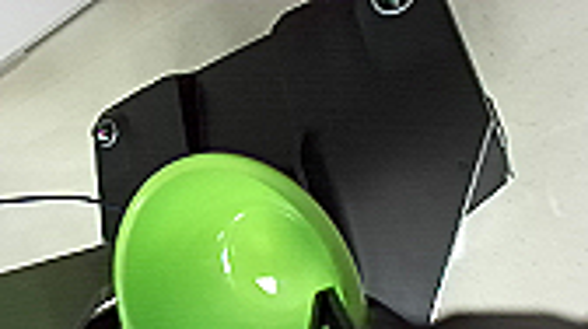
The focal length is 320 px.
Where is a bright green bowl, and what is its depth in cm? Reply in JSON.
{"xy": [232, 250], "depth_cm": 17.8}
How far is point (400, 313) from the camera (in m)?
0.363
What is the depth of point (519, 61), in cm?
59.3
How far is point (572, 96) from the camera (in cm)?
56.6
